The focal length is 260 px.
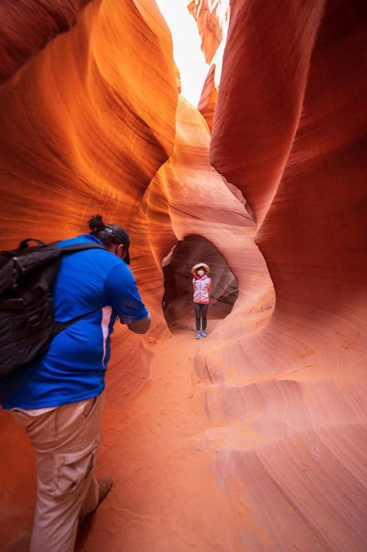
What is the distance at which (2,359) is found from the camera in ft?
3.58

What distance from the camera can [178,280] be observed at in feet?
34.9

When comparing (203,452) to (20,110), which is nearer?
(20,110)

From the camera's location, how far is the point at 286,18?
2469 mm

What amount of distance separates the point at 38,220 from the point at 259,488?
295 cm

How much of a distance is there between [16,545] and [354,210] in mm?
3537

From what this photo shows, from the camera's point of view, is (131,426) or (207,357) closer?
(131,426)

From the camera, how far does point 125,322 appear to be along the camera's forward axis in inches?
59.4

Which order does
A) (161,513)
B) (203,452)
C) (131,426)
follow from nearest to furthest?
(161,513), (203,452), (131,426)

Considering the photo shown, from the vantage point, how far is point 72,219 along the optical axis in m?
3.07

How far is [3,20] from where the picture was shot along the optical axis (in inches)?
53.4

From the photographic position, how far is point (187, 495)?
2.02 metres

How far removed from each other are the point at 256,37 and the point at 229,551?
4656 millimetres

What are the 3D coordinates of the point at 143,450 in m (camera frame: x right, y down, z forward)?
(-0.40, 1.74, 2.58)

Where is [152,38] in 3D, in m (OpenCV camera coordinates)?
(-0.46, -3.56, 3.87)

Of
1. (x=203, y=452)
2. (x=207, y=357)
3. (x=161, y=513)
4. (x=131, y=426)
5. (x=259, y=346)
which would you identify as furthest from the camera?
(x=207, y=357)

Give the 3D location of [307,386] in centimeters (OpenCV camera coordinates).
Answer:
(108, 97, 226)

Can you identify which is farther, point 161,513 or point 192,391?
point 192,391

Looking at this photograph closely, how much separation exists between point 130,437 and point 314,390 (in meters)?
1.94

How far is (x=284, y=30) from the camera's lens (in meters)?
2.54

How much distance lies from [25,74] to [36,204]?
106 cm

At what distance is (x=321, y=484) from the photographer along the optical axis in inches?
63.2

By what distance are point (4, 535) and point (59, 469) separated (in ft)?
2.95
